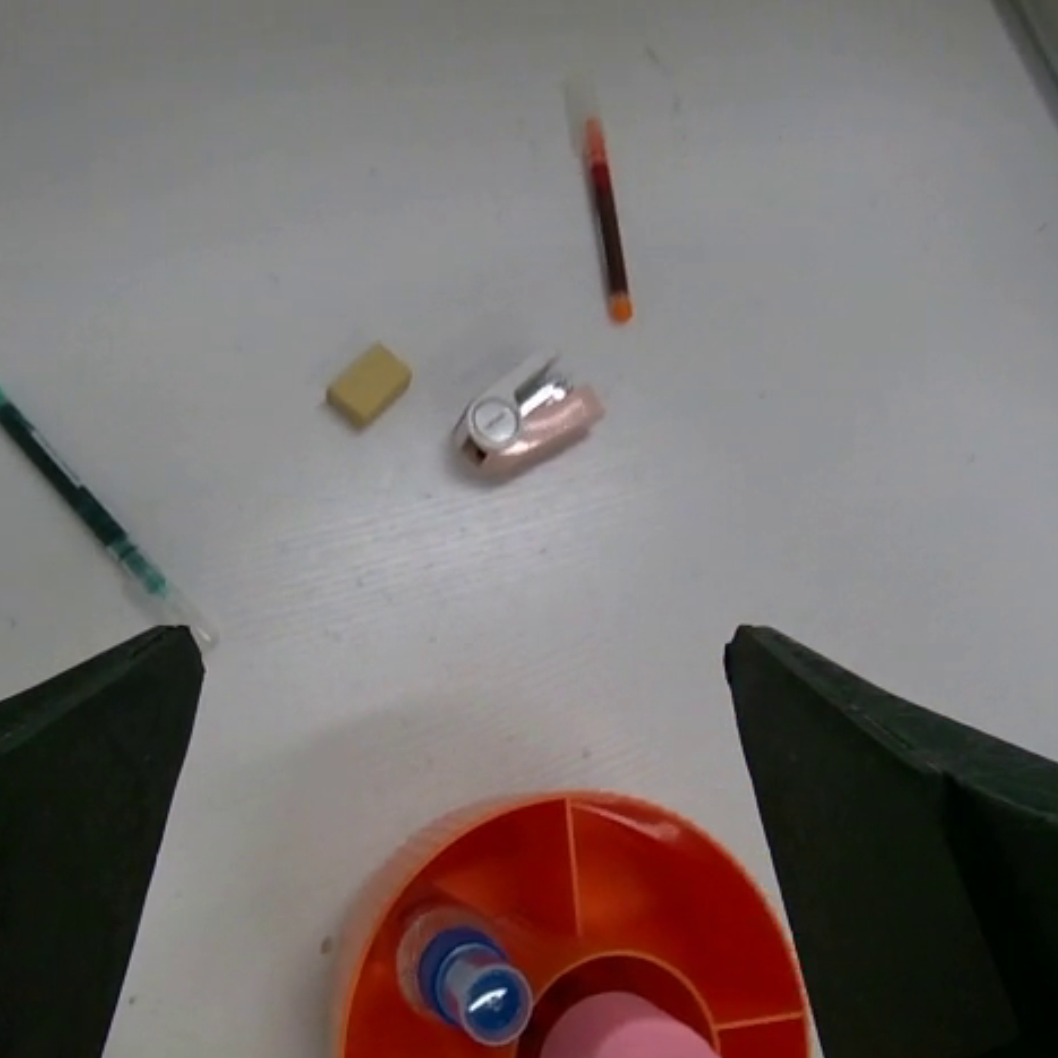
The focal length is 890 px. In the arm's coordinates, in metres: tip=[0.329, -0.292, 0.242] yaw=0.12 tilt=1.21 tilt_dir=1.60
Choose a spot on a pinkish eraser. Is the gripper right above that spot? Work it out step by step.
Pinkish eraser: at (615, 1034)
Where the gripper would land: (350, 755)
Offset right in the image ≈ 0.055 m
Offset up in the image ≈ -0.077 m
Image right, in the arm's axes = (cos(yaw), sin(yaw)) = (cos(0.12), sin(0.12)) = (0.993, 0.120)
Image up, in the arm's axes = (-sin(yaw), cos(yaw)) = (-0.120, 0.993)
Move = offset right × image right + offset up × image up = 0.055 × (0.993, 0.120) + (-0.077) × (-0.120, 0.993) = (0.064, -0.070) m
Target = tip + move = (0.329, -0.292) + (0.064, -0.070) = (0.393, -0.362) m
Distance to move = √(0.064² + (-0.070)²) = 0.095 m
Lined up (within 0.02 m)? 0.095 ≥ 0.02, so no
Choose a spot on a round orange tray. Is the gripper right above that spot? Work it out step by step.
Round orange tray: at (606, 891)
Where the gripper would land: (350, 755)
Offset right in the image ≈ 0.098 m
Offset up in the image ≈ -0.052 m
Image right, in the arm's axes = (cos(yaw), sin(yaw)) = (cos(0.12), sin(0.12)) = (0.993, 0.120)
Image up, in the arm's axes = (-sin(yaw), cos(yaw)) = (-0.120, 0.993)
Move = offset right × image right + offset up × image up = 0.098 × (0.993, 0.120) + (-0.052) × (-0.120, 0.993) = (0.104, -0.040) m
Target = tip + move = (0.329, -0.292) + (0.104, -0.040) = (0.433, -0.332) m
Distance to move = √(0.104² + (-0.040)²) = 0.111 m
Lined up (within 0.02 m)? 0.111 ≥ 0.02, so no
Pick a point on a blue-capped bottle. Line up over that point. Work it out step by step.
Blue-capped bottle: at (458, 975)
Where the gripper would land: (350, 755)
Offset right in the image ≈ 0.018 m
Offset up in the image ≈ -0.064 m
Image right, in the arm's axes = (cos(yaw), sin(yaw)) = (cos(0.12), sin(0.12)) = (0.993, 0.120)
Image up, in the arm's axes = (-sin(yaw), cos(yaw)) = (-0.120, 0.993)
Move = offset right × image right + offset up × image up = 0.018 × (0.993, 0.120) + (-0.064) × (-0.120, 0.993) = (0.026, -0.061) m
Target = tip + move = (0.329, -0.292) + (0.026, -0.061) = (0.355, -0.353) m
Distance to move = √(0.026² + (-0.061)²) = 0.066 m
Lined up already (within 0.02 m)? 0.066 ≥ 0.02, so no
